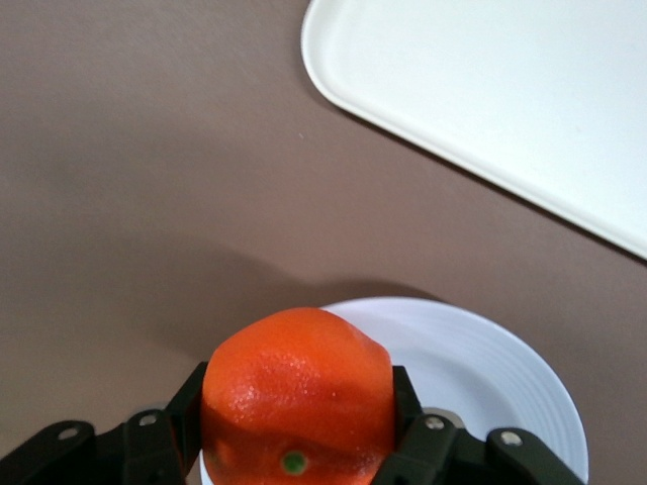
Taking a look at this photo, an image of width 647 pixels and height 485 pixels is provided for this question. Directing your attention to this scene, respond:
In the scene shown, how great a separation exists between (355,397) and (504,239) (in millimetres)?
146

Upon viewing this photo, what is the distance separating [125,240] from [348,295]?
139mm

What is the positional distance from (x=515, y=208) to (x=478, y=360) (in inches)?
3.44

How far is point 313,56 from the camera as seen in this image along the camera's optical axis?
0.202 m

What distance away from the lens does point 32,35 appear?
0.711ft

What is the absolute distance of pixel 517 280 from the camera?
229 millimetres

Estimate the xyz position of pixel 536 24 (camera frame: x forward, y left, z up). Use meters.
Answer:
(0.197, -0.106, 0.113)

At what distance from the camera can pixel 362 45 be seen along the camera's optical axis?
0.203 meters

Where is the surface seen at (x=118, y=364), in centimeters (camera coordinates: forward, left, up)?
(25.5, 13.6, -7.7)

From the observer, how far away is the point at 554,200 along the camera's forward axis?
0.214 m

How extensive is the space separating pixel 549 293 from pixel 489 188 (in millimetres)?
73

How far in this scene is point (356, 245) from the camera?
230 mm

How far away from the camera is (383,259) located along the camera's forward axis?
231 mm

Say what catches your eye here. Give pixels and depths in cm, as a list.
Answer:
- orange (296, 394): 12.1 cm

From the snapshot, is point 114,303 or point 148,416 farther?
point 114,303

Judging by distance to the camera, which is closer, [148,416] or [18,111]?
[148,416]

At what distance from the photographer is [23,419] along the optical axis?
0.880 ft
